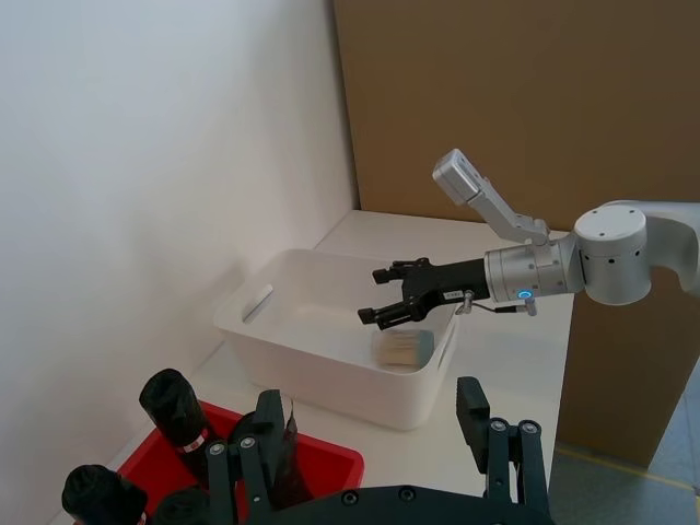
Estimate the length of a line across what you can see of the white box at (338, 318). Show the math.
Physical size ≈ 21.5 cm
Edge pixels: (313, 403), (357, 258)
Size in pixels = sqrt((357 - 313)^2 + (403 - 258)^2) = 152 px
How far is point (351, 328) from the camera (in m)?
0.680
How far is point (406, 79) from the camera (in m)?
0.805
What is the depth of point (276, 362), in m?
0.539
